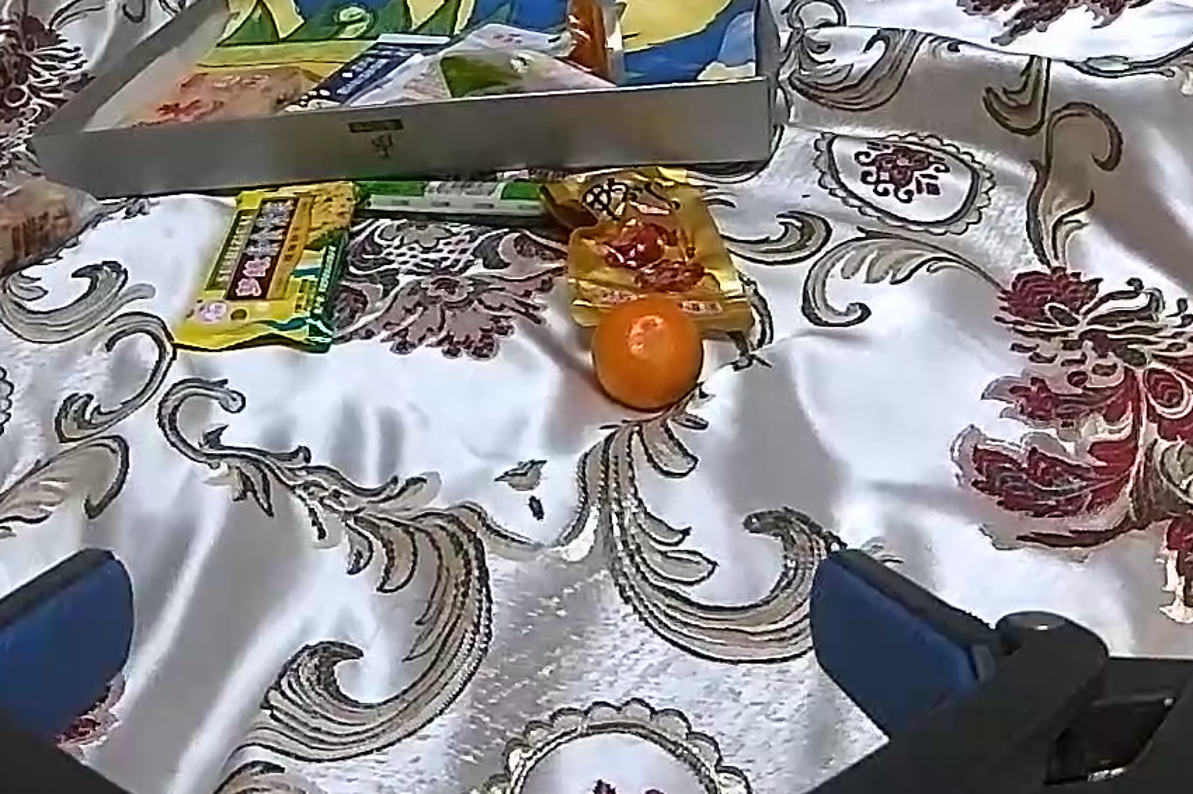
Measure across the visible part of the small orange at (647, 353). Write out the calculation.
Actual size ≈ 3.4 cm
Edges: (593, 363), (702, 344)
Apparent size = √((702 - 593)² + (363 - 344)²) = 111 px
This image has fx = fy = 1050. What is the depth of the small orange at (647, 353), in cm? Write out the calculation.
Distance from the camera = focal length · actual size / apparent size = 1050 · 3.4 / 111 = 32.2 cm
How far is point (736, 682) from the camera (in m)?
0.217
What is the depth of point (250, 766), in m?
0.207
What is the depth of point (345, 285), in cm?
40.1
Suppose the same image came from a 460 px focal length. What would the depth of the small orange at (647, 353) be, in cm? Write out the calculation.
Distance from the camera = focal length · actual size / apparent size = 460 · 3.4 / 111 = 14.1 cm
